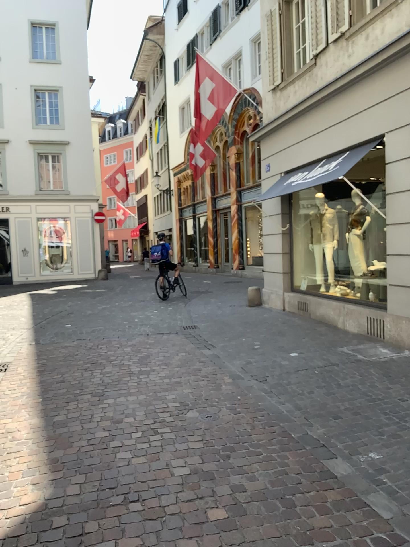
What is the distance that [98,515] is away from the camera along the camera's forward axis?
261 cm

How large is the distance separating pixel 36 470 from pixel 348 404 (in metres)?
2.71

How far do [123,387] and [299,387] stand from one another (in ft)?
6.09

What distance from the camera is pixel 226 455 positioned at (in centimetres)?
330

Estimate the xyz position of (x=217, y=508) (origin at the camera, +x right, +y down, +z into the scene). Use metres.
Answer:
(0.07, 1.37, 2.64)

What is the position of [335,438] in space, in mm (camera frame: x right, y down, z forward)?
(1009, 1294, 3562)

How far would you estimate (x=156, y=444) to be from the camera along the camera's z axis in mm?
3473

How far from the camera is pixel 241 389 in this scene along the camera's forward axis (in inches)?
187

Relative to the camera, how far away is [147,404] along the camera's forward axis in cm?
436

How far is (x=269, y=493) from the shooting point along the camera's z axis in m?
2.80

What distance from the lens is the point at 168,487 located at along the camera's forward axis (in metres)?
2.87

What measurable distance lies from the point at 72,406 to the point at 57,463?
1175 millimetres

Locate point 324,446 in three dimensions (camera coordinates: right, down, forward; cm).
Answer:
(89, 131, 343)

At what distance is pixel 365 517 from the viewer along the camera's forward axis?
2.57 m

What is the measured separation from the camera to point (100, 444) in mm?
3496
